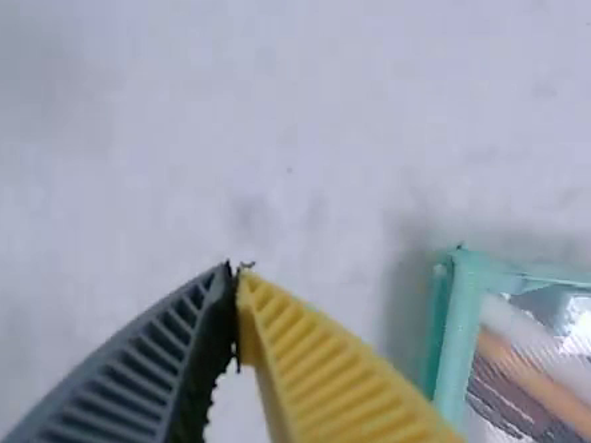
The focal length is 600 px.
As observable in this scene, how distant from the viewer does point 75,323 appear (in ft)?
0.684

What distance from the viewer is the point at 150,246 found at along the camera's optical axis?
0.203m

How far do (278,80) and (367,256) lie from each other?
0.218ft

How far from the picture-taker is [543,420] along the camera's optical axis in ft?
0.726

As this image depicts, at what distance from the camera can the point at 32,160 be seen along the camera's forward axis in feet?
0.636

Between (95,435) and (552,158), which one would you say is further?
(552,158)

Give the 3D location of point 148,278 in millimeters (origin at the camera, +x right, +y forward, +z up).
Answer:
(-50, 205, -19)

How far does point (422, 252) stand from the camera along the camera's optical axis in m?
0.207

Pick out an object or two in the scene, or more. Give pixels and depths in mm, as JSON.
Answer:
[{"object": "pouch", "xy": [451, 319], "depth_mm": 199}]

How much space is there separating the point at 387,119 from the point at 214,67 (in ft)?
0.191

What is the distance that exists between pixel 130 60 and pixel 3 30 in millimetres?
40

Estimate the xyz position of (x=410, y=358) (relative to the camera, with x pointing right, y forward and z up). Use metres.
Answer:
(0.040, 0.215, -0.048)

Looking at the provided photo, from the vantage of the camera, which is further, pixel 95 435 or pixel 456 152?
pixel 456 152

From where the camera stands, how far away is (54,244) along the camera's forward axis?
201mm

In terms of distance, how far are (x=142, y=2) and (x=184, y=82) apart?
1.07 inches

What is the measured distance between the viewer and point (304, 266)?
0.206 m

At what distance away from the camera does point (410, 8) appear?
18.6 centimetres
